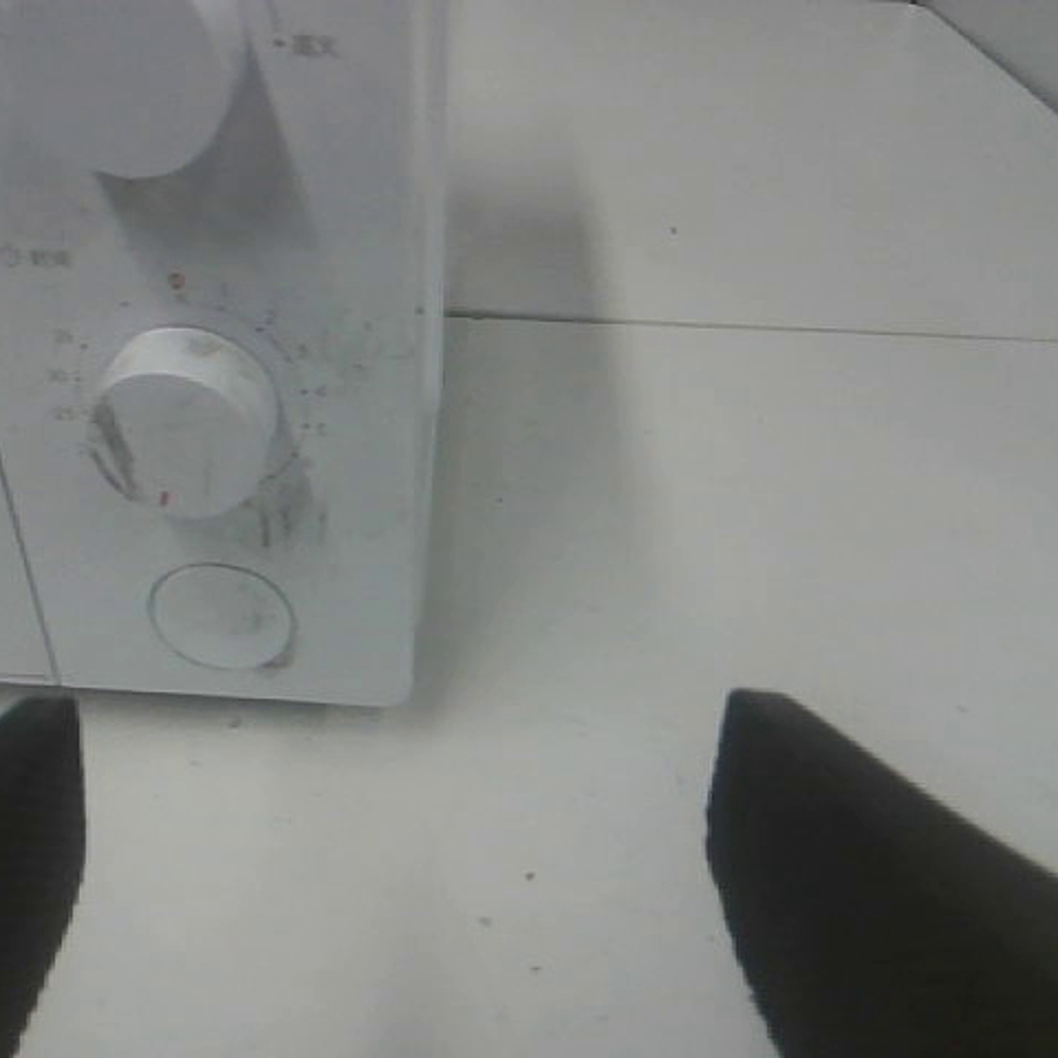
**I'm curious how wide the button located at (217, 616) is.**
Looks like 3.5 centimeters.

